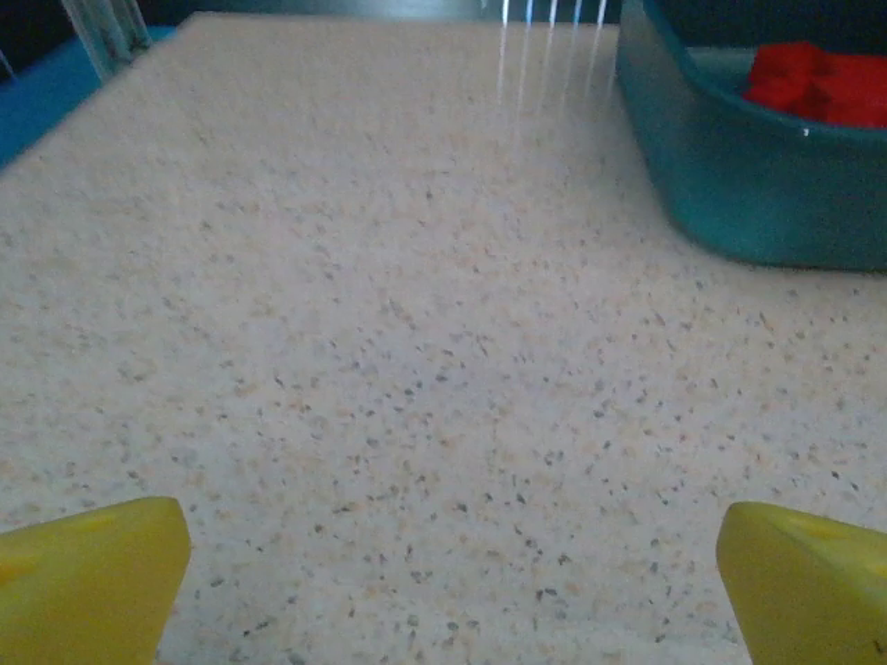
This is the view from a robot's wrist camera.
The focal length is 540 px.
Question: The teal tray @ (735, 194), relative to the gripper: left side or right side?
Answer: Right.

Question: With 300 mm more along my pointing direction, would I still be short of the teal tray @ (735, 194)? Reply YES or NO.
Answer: NO.

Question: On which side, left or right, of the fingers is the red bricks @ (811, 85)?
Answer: Right.

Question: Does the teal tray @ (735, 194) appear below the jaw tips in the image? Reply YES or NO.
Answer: NO.

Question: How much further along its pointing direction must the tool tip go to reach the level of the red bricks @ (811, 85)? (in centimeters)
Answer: Approx. 20.8 cm.

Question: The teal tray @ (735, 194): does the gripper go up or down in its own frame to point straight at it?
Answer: Up.

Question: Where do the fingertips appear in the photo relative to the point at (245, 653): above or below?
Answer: Above.

